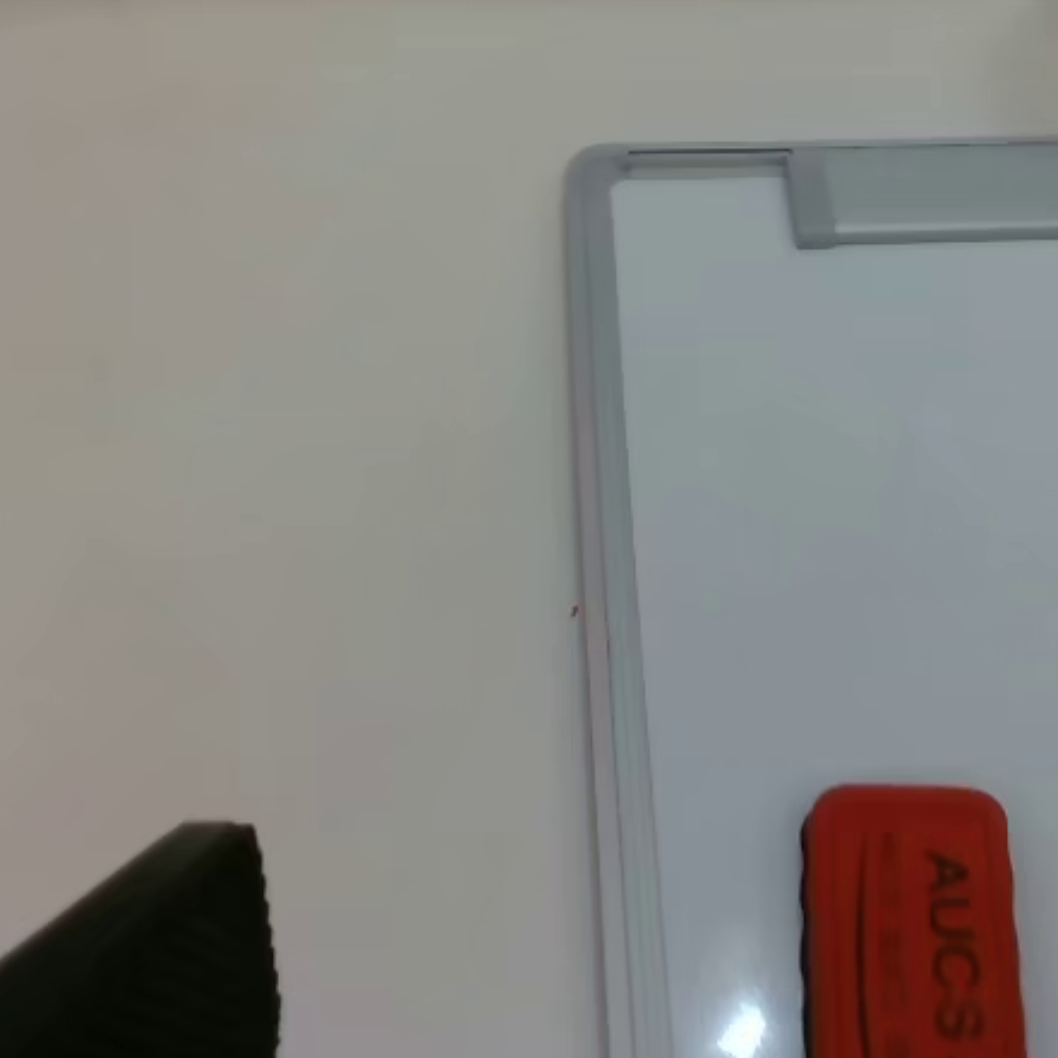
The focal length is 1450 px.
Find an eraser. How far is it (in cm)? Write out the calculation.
Location: (915, 922)
Edges: (804, 923), (1013, 923)
Span in the image = 1013 - 804 = 209 px
Real span ≈ 4.9 cm
Depth = focal length · real span / span in the image = 1450 · 4.9 / 209 = 34.0 cm
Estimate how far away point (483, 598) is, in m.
0.403
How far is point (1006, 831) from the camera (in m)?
0.358
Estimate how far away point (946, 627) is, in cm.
40.6
